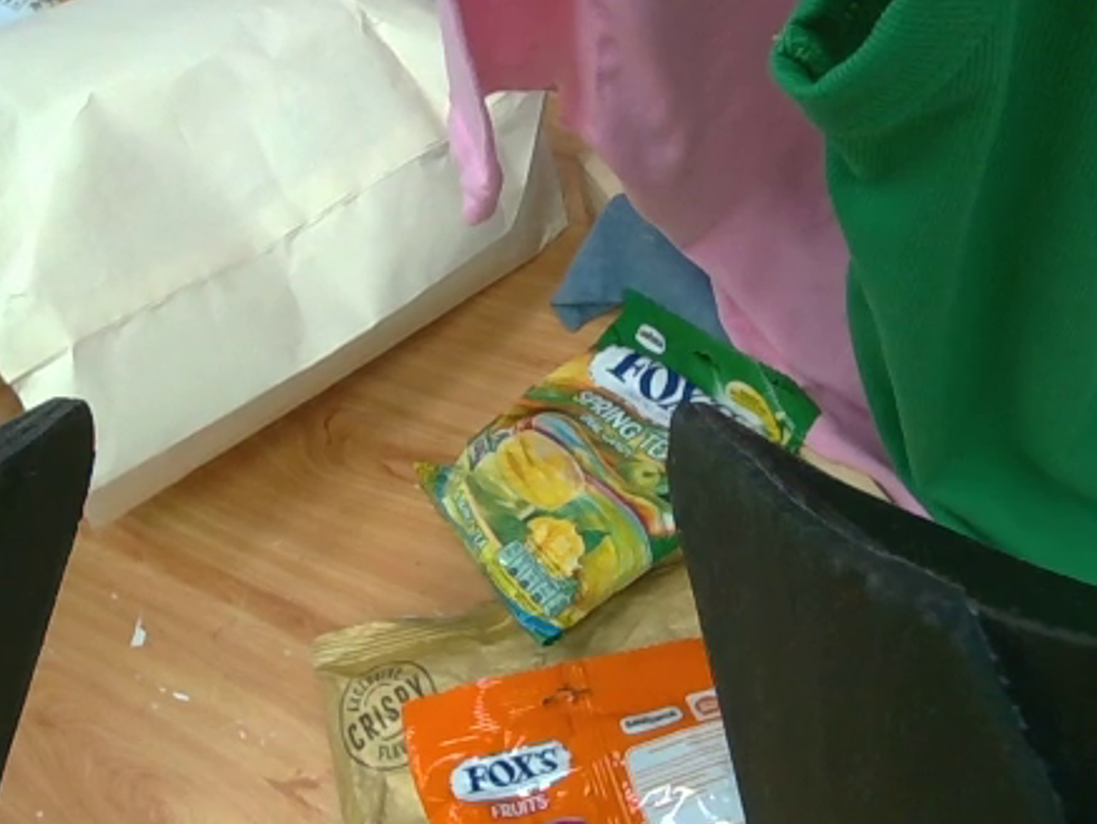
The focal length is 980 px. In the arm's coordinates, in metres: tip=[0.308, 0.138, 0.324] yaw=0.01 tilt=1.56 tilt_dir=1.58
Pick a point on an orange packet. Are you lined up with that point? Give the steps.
Orange packet: pixel (578, 782)
Going straight down, the gripper lands at: (560, 809)
Error right in the picture ≈ 0.007 m
Error up in the picture ≈ 0.009 m
Picture right, in the arm's axes = (cos(yaw), sin(yaw)) = (cos(0.01), sin(0.01)) = (1.000, 0.010)
Picture up, in the arm's axes = (-sin(yaw), cos(yaw)) = (-0.010, 1.000)
Move = error right × picture right + error up × picture up = 0.007 × (1.000, 0.010) + 0.009 × (-0.010, 1.000) = (0.007, 0.009) m
Target = tip + move = (0.308, 0.138) + (0.007, 0.009) = (0.315, 0.147) m
Distance to move = √(0.007² + 0.009²) = 0.011 m
Lined up (within 0.02 m)? 0.011 < 0.02, so yes
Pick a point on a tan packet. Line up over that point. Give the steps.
Tan packet: pixel (377, 666)
Going straight down, the gripper lands at: (560, 809)
Error right in the picture ≈ -0.075 m
Error up in the picture ≈ 0.067 m
Picture right, in the arm's axes = (cos(yaw), sin(yaw)) = (cos(0.01), sin(0.01)) = (1.000, 0.010)
Picture up, in the arm's axes = (-sin(yaw), cos(yaw)) = (-0.010, 1.000)
Move = error right × picture right + error up × picture up = -0.075 × (1.000, 0.010) + 0.067 × (-0.010, 1.000) = (-0.076, 0.066) m
Target = tip + move = (0.308, 0.138) + (-0.076, 0.066) = (0.232, 0.204) m
Distance to move = √((-0.076)² + 0.066²) = 0.101 m
Lined up to begin with (within 0.02 m)? 0.101 ≥ 0.02, so no
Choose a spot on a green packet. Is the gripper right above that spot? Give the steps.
Green packet: pixel (556, 498)
Going straight down, the gripper lands at: (560, 809)
Error right in the picture ≈ 0.009 m
Error up in the picture ≈ 0.122 m
Picture right, in the arm's axes = (cos(yaw), sin(yaw)) = (cos(0.01), sin(0.01)) = (1.000, 0.010)
Picture up, in the arm's axes = (-sin(yaw), cos(yaw)) = (-0.010, 1.000)
Move = error right × picture right + error up × picture up = 0.009 × (1.000, 0.010) + 0.122 × (-0.010, 1.000) = (0.008, 0.122) m
Target = tip + move = (0.308, 0.138) + (0.008, 0.122) = (0.316, 0.260) m
Distance to move = √(0.008² + 0.122²) = 0.122 m
Lined up (within 0.02 m)? 0.122 ≥ 0.02, so no
